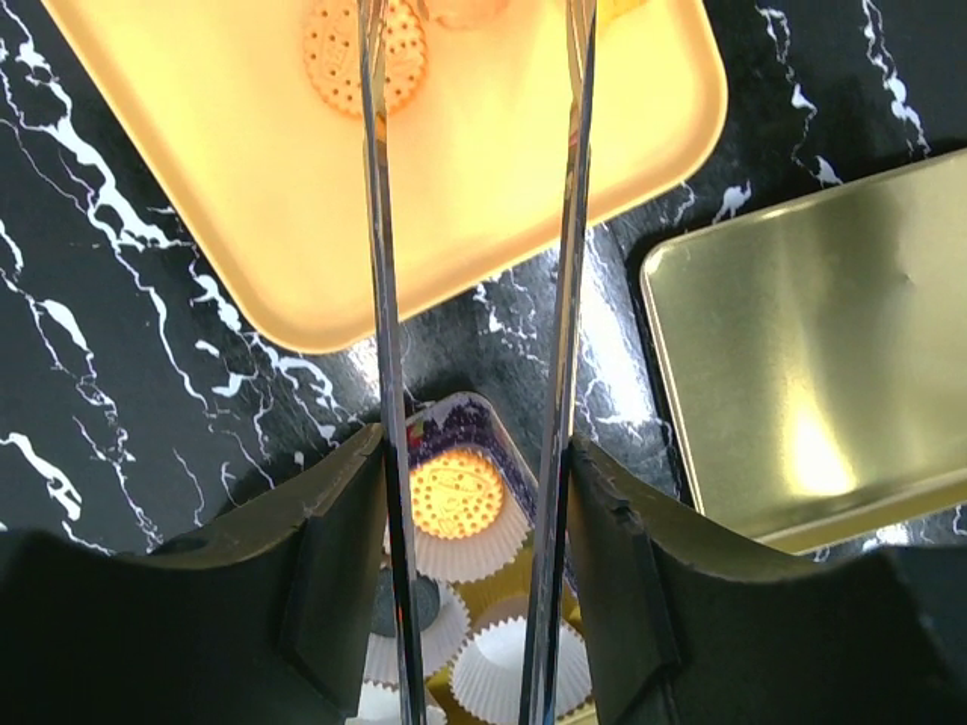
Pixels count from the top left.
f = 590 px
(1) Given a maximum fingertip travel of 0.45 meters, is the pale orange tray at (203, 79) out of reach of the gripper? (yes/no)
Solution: No.
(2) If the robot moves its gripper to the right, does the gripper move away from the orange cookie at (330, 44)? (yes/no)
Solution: Yes.
